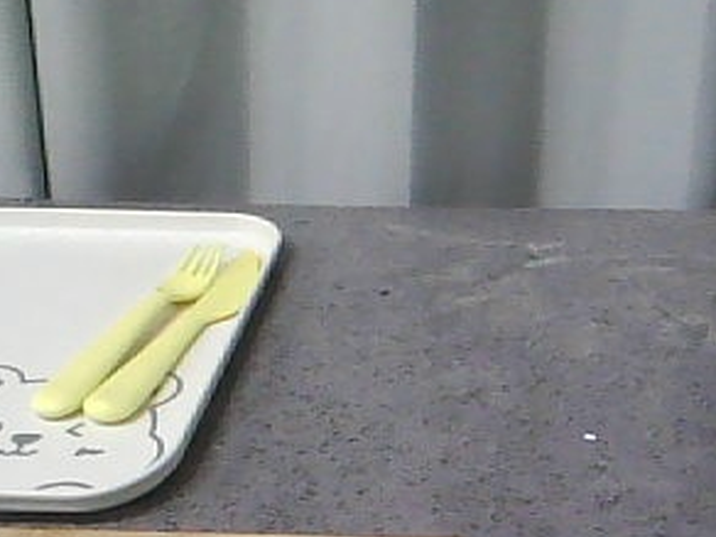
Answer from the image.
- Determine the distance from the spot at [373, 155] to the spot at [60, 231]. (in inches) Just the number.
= 7.3
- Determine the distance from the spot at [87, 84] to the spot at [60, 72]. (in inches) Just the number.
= 0.6
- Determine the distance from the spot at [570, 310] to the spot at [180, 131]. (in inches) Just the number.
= 11.8
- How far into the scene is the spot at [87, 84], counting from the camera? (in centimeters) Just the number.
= 73.4
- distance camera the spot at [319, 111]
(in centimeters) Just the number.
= 74.3
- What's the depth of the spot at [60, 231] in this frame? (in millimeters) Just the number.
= 690
